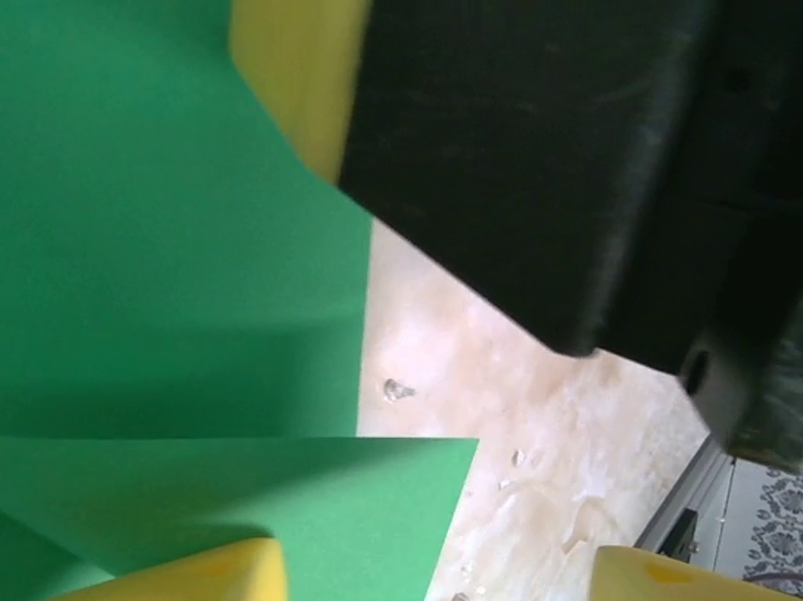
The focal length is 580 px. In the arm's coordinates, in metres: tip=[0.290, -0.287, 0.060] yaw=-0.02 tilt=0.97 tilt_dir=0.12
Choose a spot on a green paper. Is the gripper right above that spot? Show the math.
Green paper: at (358, 511)
Spot straight below the gripper: (339, 521)
Gap right in the image ≈ 0.005 m
Gap up in the image ≈ 0.000 m
Image right, in the arm's axes = (cos(yaw), sin(yaw)) = (cos(-0.02), sin(-0.02)) = (1.000, -0.020)
Image up, in the arm's axes = (-sin(yaw), cos(yaw)) = (0.020, 1.000)
Move = gap right × image right + gap up × image up = 0.005 × (1.000, -0.020) + 0.000 × (0.020, 1.000) = (0.005, 0.000) m
Goal = tip + move = (0.290, -0.287) + (0.005, 0.000) = (0.295, -0.287) m
Length of the move = √(0.005² + 0.000²) = 0.005 m
Lined up (within 0.02 m)? 0.005 < 0.02, so yes
